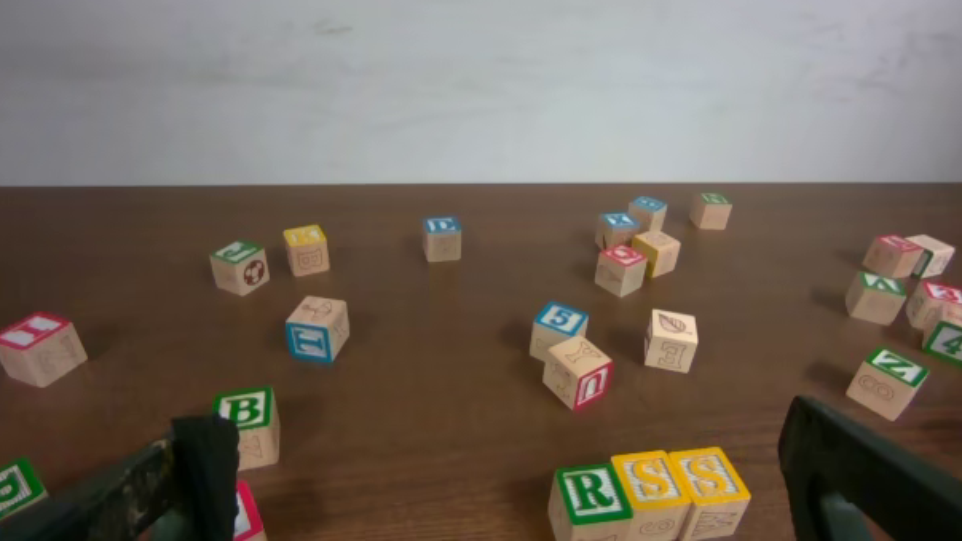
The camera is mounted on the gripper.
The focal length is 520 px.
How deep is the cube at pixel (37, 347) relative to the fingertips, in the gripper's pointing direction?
18.0 centimetres.
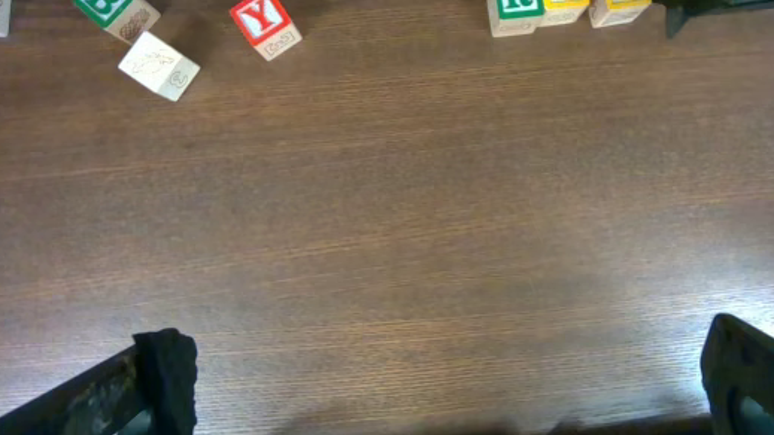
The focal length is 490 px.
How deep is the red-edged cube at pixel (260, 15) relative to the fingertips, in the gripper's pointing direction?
25.2 centimetres.
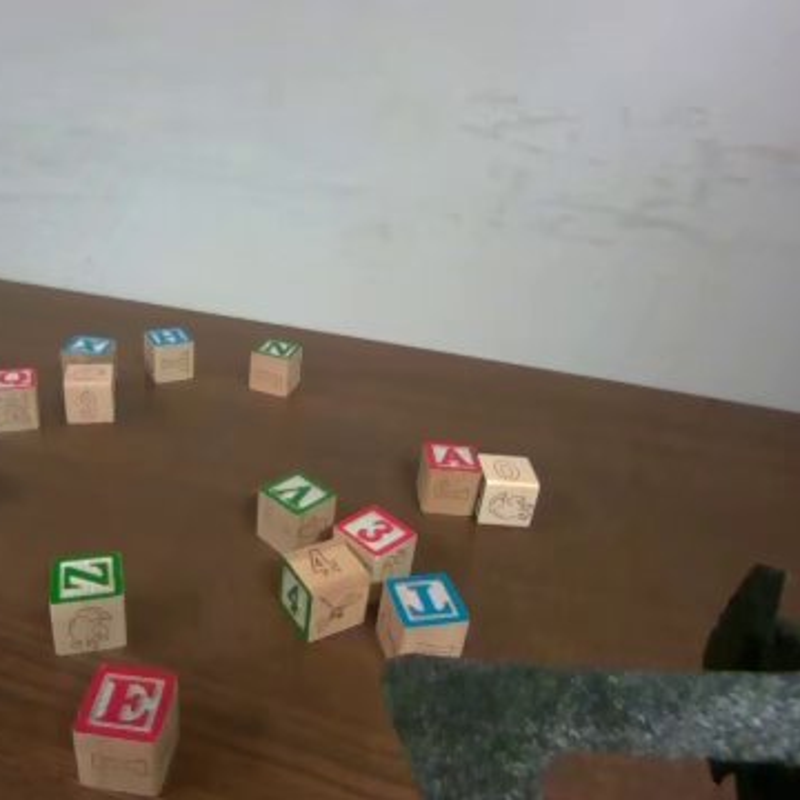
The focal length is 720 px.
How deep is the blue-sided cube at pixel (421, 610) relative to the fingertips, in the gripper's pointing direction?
17.3 centimetres.
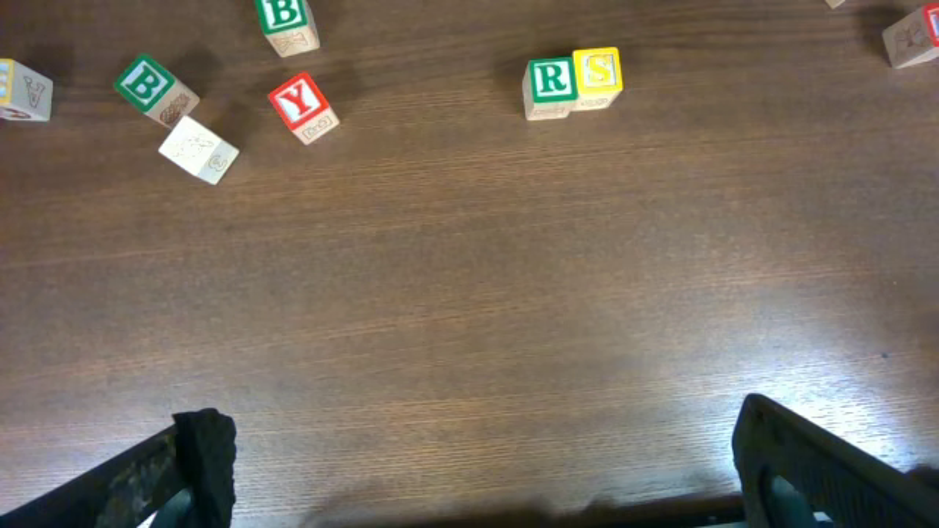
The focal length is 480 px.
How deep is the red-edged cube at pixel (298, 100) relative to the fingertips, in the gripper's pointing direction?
25.2 centimetres.
